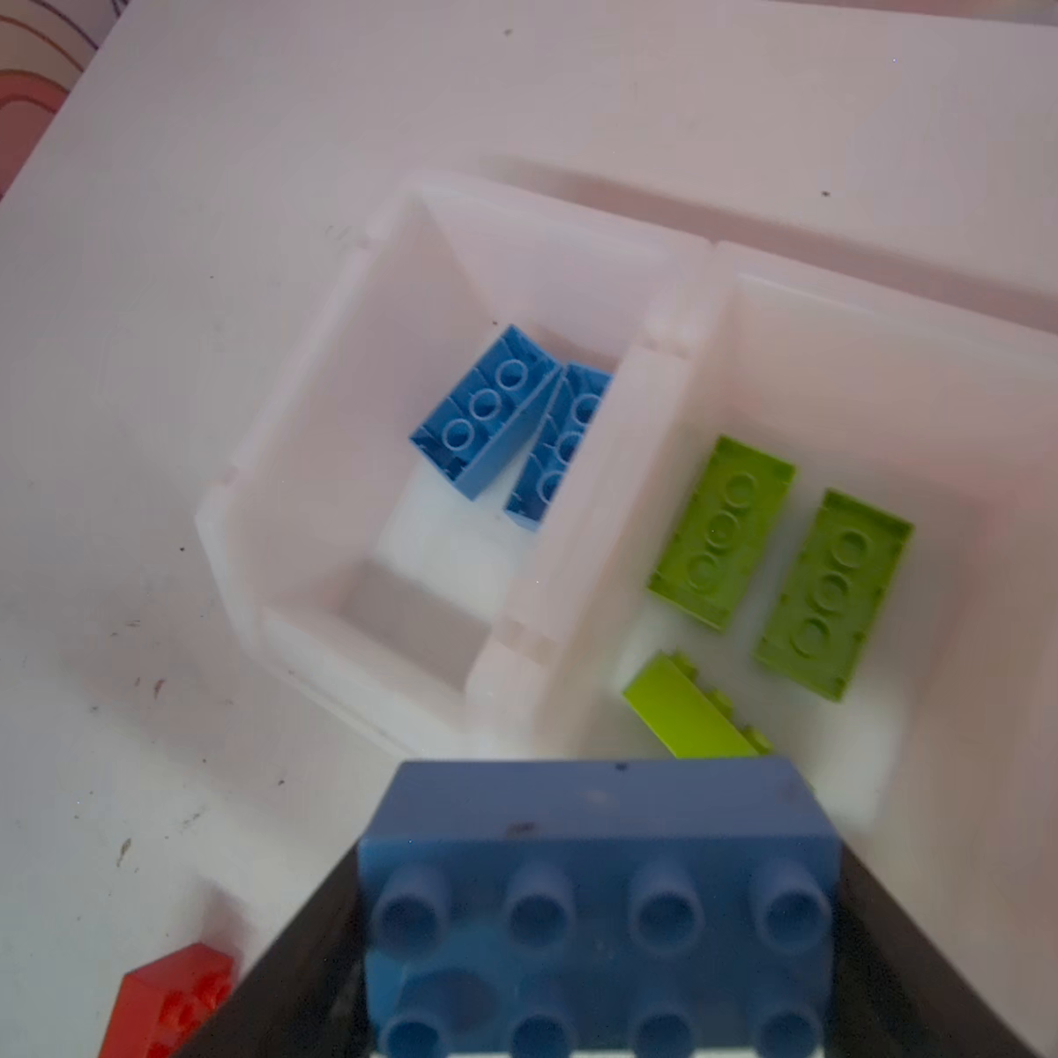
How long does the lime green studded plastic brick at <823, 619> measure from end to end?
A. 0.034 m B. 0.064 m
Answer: B
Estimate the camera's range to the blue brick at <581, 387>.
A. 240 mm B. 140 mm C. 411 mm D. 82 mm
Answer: A
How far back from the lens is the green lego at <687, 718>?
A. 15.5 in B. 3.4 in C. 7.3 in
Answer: C
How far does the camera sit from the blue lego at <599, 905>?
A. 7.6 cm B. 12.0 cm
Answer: A
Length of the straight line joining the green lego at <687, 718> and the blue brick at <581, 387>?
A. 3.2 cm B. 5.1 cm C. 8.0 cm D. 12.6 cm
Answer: D
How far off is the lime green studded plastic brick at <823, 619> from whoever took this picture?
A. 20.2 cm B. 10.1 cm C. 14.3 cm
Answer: A
